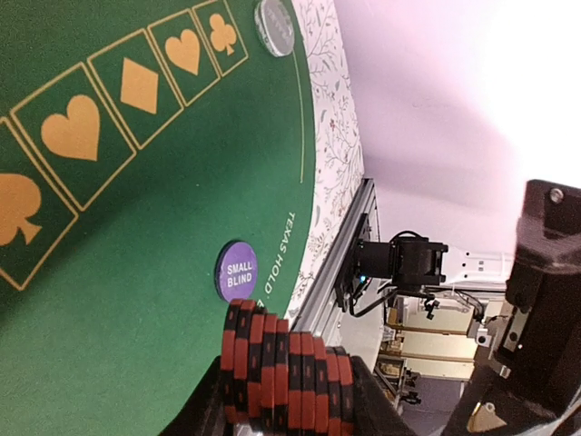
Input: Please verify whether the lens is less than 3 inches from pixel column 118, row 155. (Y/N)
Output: N
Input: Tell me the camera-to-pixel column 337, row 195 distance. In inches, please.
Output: Around 17.3 inches.
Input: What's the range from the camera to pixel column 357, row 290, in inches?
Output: 20.1 inches or so.
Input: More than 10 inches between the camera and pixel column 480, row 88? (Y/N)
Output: Y
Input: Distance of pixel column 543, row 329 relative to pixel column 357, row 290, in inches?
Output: approx 15.4 inches
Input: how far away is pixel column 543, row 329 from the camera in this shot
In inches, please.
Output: It's roughly 4.9 inches from the lens.
